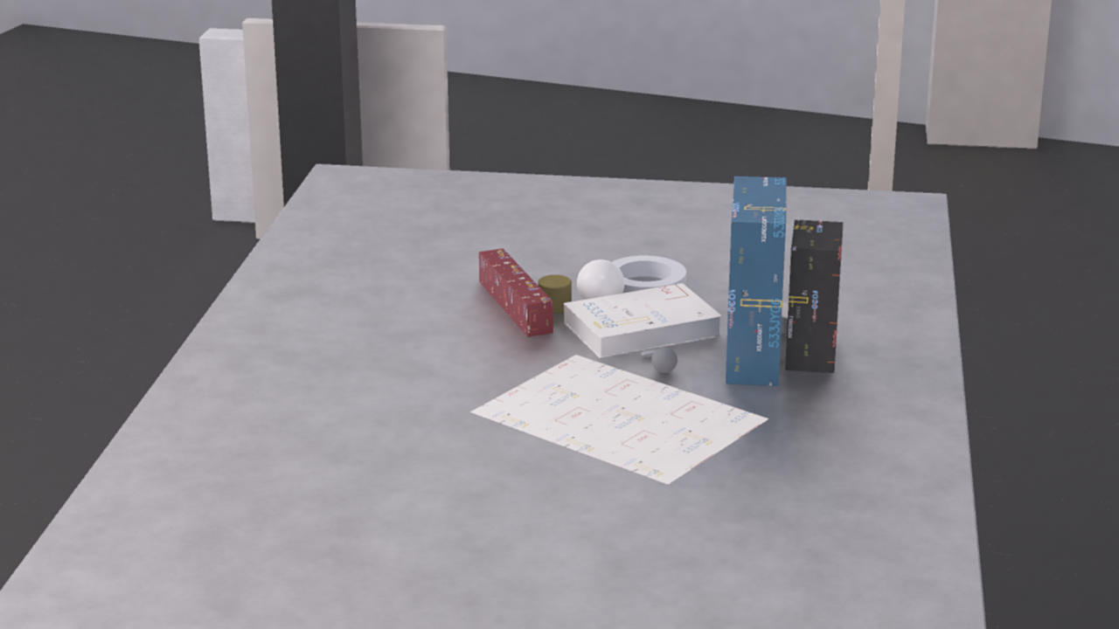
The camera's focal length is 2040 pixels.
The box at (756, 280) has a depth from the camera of 251 cm.
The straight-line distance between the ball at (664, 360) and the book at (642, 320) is 11 cm.
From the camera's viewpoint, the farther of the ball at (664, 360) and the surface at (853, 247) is the surface at (853, 247).
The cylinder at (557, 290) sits 275 cm from the camera.
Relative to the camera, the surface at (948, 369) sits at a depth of 261 cm.
